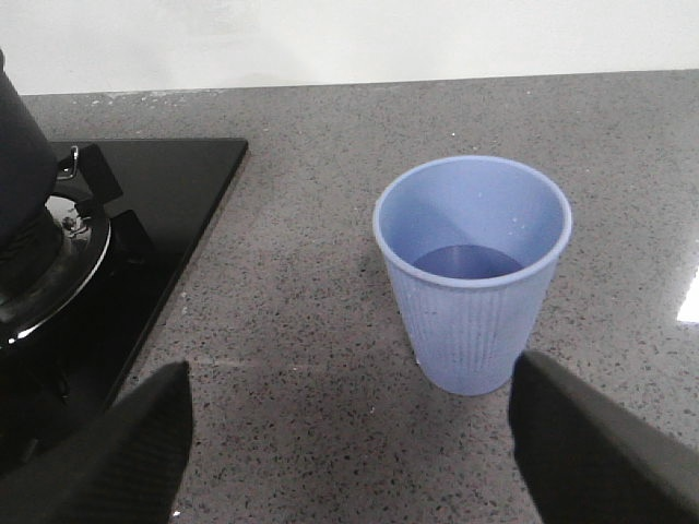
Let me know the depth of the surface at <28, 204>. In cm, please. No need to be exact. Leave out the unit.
33
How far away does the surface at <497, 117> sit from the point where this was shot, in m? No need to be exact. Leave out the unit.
0.46
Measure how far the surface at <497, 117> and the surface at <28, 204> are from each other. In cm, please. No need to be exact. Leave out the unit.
35
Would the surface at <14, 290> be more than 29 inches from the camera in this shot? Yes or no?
No.
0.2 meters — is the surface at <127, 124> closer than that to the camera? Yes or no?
No.
